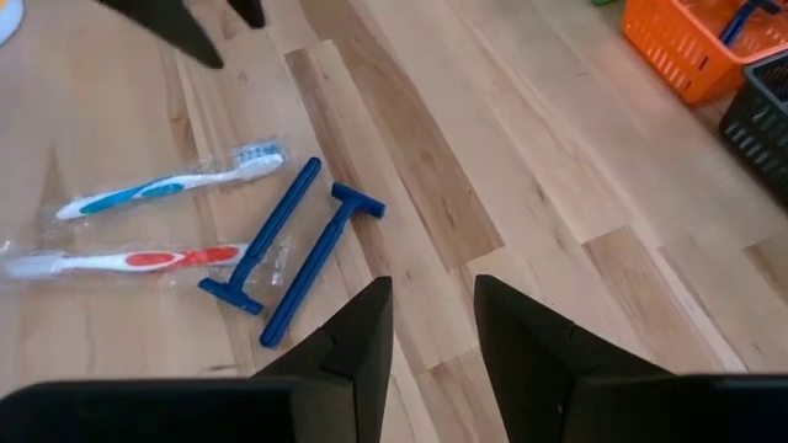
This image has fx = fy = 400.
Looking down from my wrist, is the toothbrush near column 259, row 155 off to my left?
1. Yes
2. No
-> 1
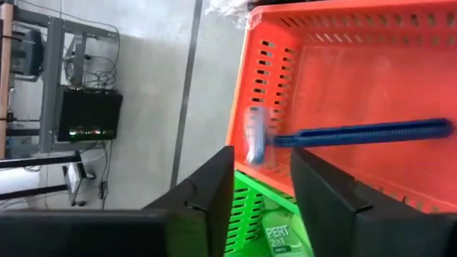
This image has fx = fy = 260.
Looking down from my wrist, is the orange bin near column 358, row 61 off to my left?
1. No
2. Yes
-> 1
